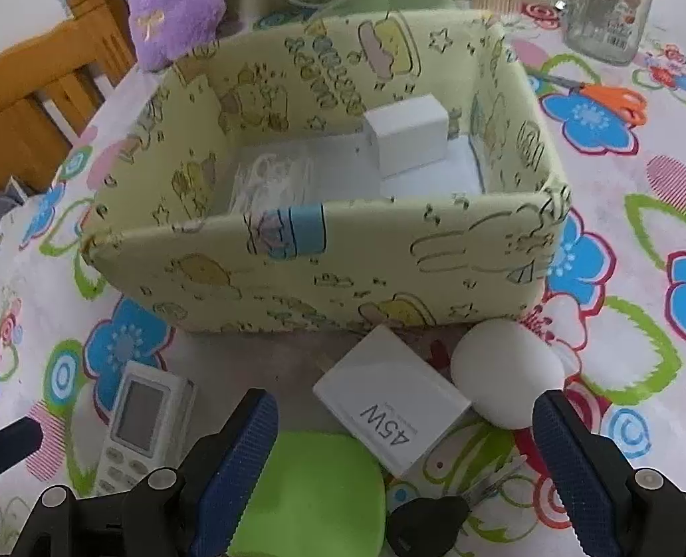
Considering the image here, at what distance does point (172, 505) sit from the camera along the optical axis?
0.227ft

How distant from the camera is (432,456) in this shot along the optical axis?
6.94 inches

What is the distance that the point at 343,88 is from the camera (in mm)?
240

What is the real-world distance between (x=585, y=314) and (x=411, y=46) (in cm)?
18.3

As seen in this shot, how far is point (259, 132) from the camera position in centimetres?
27.4

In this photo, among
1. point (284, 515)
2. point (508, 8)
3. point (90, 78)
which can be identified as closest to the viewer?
point (284, 515)

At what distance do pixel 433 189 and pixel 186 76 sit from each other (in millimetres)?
172

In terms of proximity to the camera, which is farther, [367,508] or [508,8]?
[508,8]

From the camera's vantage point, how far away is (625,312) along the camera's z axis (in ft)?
0.610

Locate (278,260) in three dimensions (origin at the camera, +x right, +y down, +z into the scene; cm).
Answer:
(-2.3, -0.7, 14.5)

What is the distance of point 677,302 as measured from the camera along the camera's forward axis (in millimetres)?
180

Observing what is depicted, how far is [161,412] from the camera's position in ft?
0.641

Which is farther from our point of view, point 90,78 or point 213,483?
point 90,78

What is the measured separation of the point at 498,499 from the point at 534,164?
5.81 inches

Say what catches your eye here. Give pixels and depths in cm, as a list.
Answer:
- round green plastic lid (314,505): 17.0 cm
- black car key (427,522): 15.8 cm

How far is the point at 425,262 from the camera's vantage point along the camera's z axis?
144mm

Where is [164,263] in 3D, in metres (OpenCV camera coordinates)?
(-0.070, -0.006, 0.149)

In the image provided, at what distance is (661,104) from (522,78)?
238 millimetres
